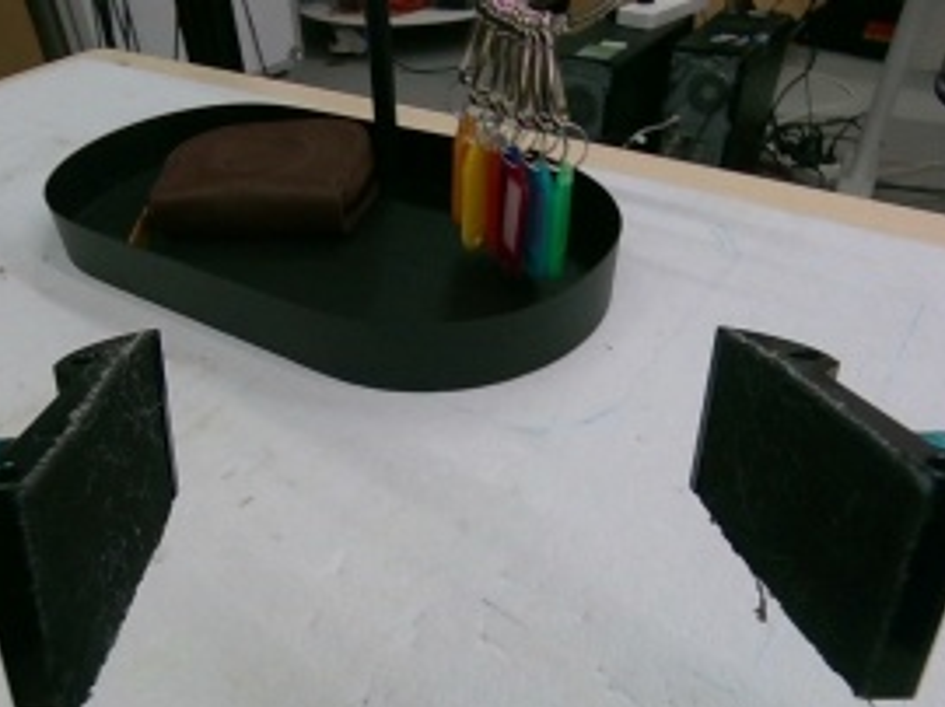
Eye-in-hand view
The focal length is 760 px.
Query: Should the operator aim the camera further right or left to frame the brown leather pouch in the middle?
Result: left
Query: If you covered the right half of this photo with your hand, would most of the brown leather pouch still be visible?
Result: yes
